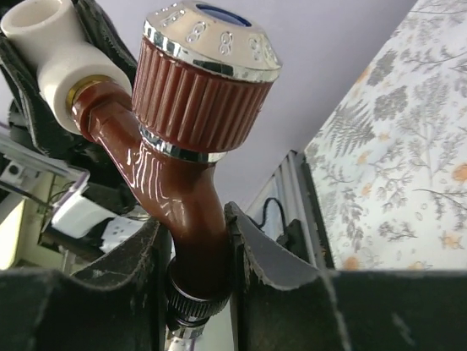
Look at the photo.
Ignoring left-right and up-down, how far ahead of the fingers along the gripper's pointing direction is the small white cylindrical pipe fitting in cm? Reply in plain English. Moving straight along its axis, the tool tip reaches the level of the small white cylindrical pipe fitting after 6 centimeters.
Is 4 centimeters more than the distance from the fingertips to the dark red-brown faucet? no
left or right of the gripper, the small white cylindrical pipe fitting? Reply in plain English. To reach the small white cylindrical pipe fitting, the hand has to go left.
